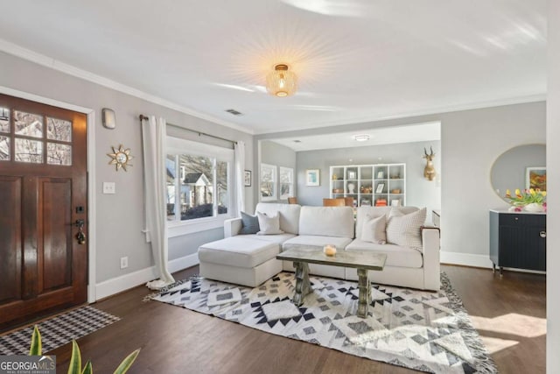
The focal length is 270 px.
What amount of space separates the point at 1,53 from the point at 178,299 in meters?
2.69

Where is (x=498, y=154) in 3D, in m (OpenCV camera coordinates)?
(3.08, -0.46, 3.79)

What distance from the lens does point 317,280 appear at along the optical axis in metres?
3.36

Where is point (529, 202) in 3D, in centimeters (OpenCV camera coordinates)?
(315, 20, 339)

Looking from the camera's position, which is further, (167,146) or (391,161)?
(391,161)

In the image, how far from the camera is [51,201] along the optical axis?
2.54 meters

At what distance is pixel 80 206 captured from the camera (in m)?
2.76

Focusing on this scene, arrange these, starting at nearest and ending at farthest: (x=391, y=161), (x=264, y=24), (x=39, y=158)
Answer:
(x=264, y=24)
(x=39, y=158)
(x=391, y=161)

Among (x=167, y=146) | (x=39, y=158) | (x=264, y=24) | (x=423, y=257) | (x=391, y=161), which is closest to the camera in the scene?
(x=264, y=24)

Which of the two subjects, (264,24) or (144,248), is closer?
(264,24)

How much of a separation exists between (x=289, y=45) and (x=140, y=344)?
2.67m

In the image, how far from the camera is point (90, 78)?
2.83 meters

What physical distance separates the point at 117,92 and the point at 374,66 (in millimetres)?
2851

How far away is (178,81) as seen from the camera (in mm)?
3039

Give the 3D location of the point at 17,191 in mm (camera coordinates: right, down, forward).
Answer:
(-2268, 38, 2324)

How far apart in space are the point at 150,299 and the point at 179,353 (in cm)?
113

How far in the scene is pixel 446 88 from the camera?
10.8ft

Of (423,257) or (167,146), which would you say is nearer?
(423,257)

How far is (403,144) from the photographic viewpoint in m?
6.90

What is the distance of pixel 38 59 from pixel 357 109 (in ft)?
12.4

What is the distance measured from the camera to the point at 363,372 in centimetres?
172

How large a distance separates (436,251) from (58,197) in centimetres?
396

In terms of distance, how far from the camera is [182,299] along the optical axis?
9.41ft
